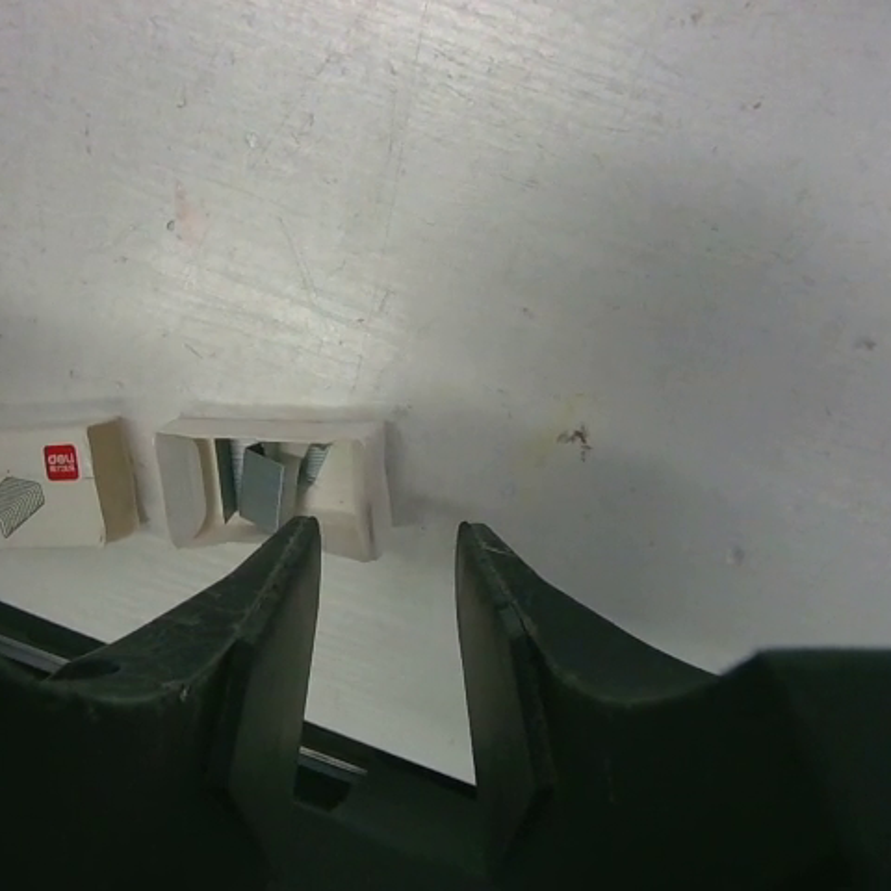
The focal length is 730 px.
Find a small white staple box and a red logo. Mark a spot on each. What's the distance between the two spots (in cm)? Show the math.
Small white staple box: pixel (15, 487), depth ≈ 17.4 cm
Red logo: pixel (60, 455), depth ≈ 17.0 cm
Gap in the image plane ≈ 1.5 cm
Depth gap = 17.4 - 17.0 = 0.4 cm
Total distance = √(gap in the image plane² + depth gap²) = √(1.5² + 0.4²) = 1.6 cm
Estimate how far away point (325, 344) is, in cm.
16.6
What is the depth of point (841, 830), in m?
0.029
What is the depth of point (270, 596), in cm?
9.9
